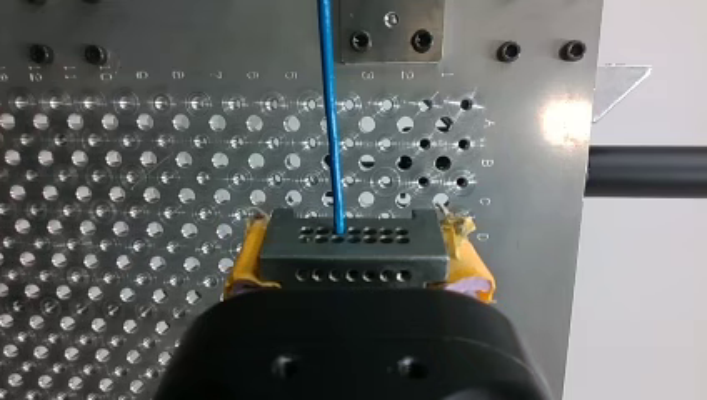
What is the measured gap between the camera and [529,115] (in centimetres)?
27.0

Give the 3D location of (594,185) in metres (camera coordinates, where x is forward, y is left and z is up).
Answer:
(0.293, -0.139, 0.016)

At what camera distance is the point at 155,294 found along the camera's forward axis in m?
0.30

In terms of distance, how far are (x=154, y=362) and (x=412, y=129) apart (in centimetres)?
20.9

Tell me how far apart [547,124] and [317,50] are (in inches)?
5.05

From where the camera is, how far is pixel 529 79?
265 mm

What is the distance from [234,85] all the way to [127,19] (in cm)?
6.5

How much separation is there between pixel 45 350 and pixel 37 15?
0.646 ft

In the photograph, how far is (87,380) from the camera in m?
0.31

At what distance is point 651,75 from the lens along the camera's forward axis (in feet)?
0.93

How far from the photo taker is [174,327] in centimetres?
30.6

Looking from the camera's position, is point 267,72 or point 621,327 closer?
point 267,72

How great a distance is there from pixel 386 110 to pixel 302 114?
4.4cm

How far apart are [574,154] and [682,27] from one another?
0.10m

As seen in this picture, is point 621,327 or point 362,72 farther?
point 621,327

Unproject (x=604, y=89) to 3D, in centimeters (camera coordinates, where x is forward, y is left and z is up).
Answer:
(27.6, -13.6, 6.8)

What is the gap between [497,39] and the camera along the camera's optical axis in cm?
25.8

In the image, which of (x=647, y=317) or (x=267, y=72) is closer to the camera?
(x=267, y=72)

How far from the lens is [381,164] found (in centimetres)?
27.1

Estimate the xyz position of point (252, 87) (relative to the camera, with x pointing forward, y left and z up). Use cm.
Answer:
(26.6, 5.5, 6.7)

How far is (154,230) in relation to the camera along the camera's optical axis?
0.29 metres
